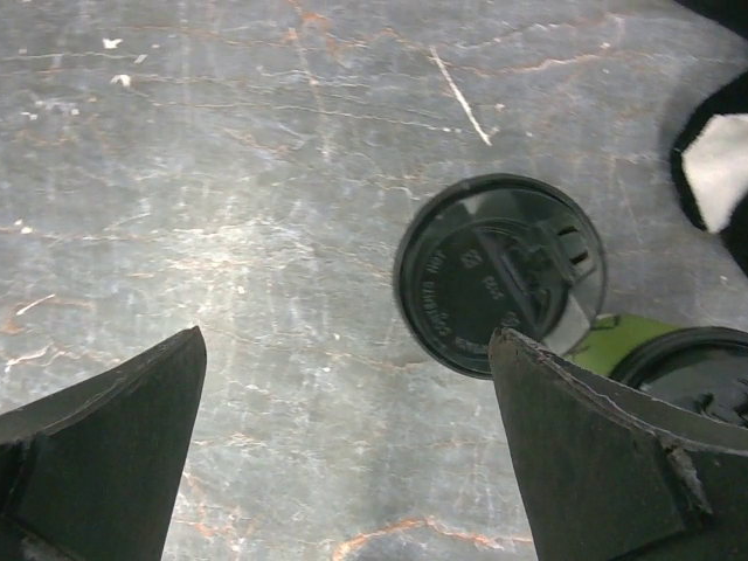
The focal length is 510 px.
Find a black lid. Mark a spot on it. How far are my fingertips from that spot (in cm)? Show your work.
Where the fingertips would meet: pixel (346, 339), depth ≈ 15.0 cm
Black lid: pixel (500, 263), depth ≈ 20.8 cm
Forward = object depth − fingertip depth = 20.8 − 15.0 = 5.8 cm
Right of the fingertips ≈ 6.3 cm
Down from the fingertips ≈ -2.4 cm
Distance = √(forward² + right² + down²) = √(5.8² + 6.3² + (-2.4)²) = 8.9 cm
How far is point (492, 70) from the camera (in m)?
0.307
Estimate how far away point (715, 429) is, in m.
0.075
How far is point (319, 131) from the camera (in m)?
0.324
